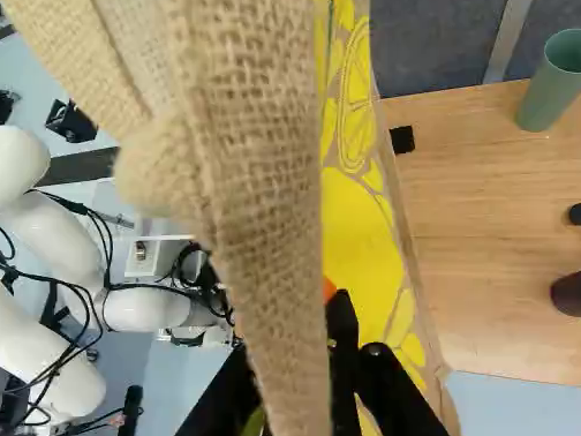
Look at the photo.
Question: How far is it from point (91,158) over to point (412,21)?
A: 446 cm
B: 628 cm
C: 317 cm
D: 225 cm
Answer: D

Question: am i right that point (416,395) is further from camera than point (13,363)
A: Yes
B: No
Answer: B

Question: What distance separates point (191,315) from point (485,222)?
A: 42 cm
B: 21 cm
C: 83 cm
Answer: C

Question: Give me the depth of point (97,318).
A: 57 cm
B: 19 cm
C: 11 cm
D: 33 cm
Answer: A

